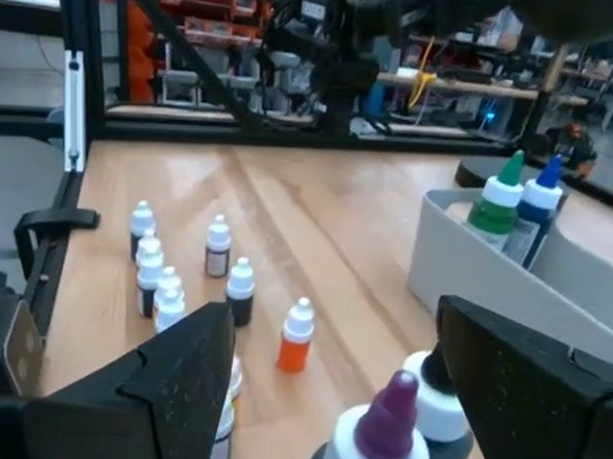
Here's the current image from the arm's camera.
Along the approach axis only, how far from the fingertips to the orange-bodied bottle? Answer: 11.8 cm
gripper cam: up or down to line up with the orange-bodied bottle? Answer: down
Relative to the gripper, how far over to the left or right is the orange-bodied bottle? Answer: left: 1.2 cm
